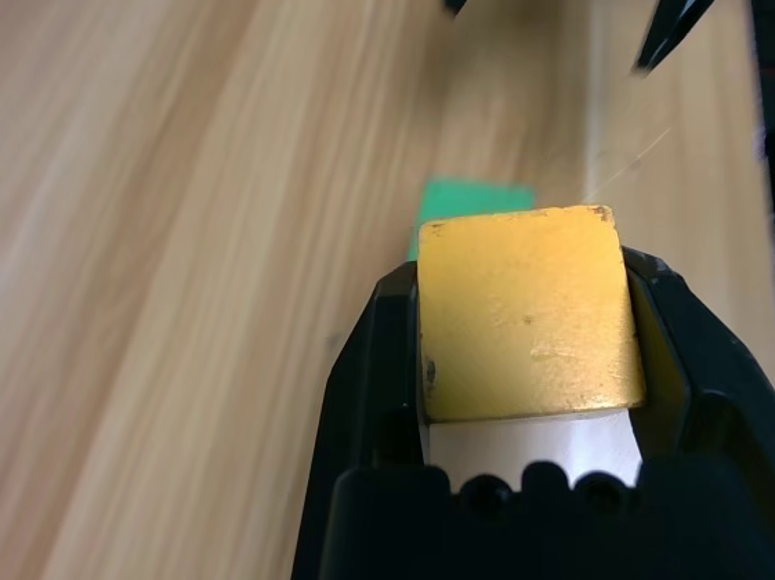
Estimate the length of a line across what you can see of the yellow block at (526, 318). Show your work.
True size ≈ 4.3 cm
Opposite edges: (517, 213), (536, 415)
Size in the image = √((536 - 517)² + (415 - 213)²) = 203 px
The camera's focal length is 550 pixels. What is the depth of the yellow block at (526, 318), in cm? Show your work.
Depth = focal length × true size / size in the image = 550 × 4.3 / 203 = 11.7 cm
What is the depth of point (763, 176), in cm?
28.9
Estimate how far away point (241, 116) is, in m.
0.32
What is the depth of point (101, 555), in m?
0.23
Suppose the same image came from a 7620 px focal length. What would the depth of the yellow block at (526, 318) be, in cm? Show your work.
Depth = focal length × true size / size in the image = 7620 × 4.3 / 203 = 161.4 cm
